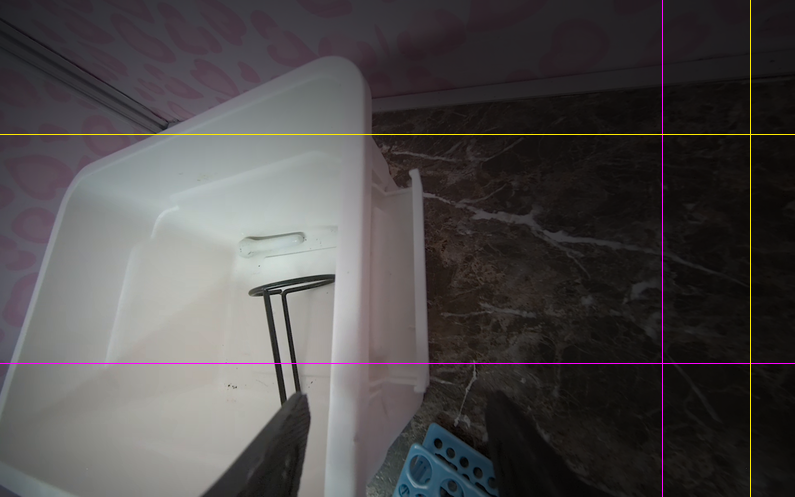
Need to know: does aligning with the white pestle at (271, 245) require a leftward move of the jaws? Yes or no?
yes

